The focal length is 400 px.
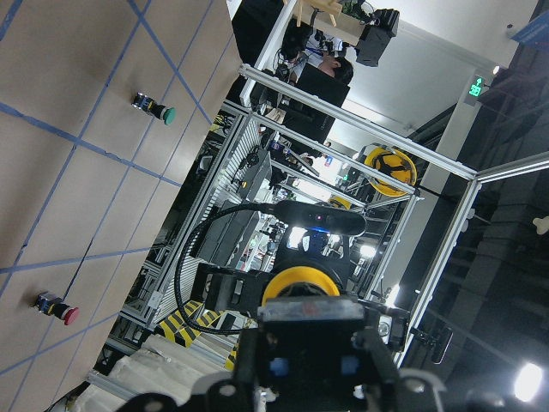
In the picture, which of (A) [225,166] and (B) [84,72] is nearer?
(B) [84,72]

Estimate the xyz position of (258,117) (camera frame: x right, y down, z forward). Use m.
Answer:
(-0.092, -0.457, 2.013)

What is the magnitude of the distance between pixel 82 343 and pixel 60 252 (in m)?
0.49

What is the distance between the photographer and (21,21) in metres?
0.46

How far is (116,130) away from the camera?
0.78 metres

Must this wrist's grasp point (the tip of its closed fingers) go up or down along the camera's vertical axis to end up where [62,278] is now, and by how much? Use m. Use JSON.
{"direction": "down", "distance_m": 0.095}

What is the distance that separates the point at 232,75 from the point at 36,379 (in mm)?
1052

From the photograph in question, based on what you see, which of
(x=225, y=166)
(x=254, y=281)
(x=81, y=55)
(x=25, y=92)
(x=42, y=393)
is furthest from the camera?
(x=225, y=166)

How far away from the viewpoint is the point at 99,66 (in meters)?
0.64

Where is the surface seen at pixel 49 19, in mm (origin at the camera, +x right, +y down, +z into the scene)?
(-286, -236, 497)

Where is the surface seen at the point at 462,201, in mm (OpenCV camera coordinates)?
(637, -22, 1364)

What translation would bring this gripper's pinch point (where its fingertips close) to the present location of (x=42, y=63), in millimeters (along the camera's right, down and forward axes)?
(-319, -247, 359)

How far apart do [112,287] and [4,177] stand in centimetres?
70.3

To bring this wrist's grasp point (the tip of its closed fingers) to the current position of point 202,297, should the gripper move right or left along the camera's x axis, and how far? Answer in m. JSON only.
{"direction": "left", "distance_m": 0.064}

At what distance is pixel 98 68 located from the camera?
638mm

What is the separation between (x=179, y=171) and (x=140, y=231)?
0.23 m

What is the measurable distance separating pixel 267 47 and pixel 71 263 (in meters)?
1.50

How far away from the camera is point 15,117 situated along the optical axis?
51.9 cm

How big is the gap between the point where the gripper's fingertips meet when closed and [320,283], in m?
0.05

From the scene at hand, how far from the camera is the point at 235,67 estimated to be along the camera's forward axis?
1355mm

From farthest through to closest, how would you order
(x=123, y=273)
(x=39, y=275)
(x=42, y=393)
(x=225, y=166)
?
1. (x=225, y=166)
2. (x=123, y=273)
3. (x=42, y=393)
4. (x=39, y=275)

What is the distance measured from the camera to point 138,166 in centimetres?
96.5

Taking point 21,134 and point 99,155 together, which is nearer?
point 21,134

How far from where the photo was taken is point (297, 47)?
232.9cm

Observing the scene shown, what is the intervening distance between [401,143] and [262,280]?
47.32 inches

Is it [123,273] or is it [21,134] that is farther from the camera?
[123,273]

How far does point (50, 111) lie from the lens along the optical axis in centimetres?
57.6
